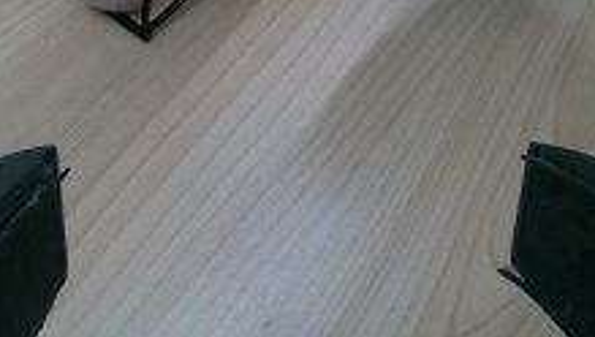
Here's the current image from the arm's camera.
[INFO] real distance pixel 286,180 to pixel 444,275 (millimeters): 62
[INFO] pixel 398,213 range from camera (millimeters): 210
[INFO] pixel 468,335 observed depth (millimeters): 194
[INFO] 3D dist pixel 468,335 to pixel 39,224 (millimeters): 151
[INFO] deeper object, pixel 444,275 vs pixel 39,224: pixel 444,275
